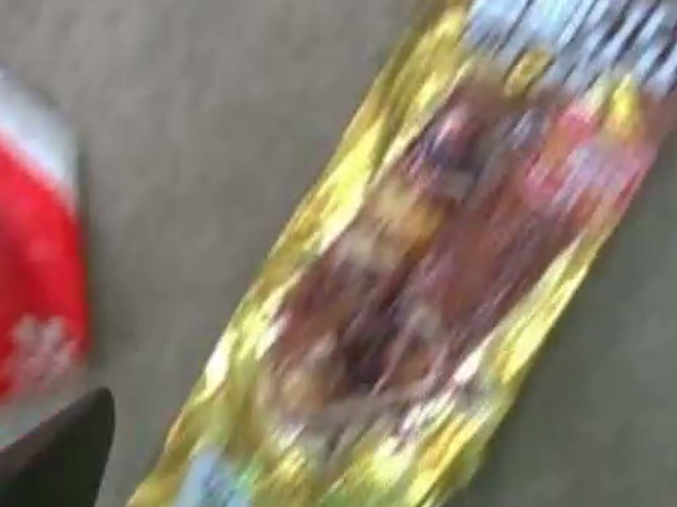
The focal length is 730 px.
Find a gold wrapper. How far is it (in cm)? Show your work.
Position in the image: (439, 272)
Endpoints: (287, 222), (530, 363)
Apparent span = √((530 - 287)² + (363 - 222)²) = 281 px
Physical span ≈ 7.1 cm
Depth = focal length · physical span / apparent span = 730 · 7.1 / 281 = 18.4 cm
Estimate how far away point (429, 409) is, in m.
0.180
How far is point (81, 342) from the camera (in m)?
0.203
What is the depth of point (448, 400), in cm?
17.8
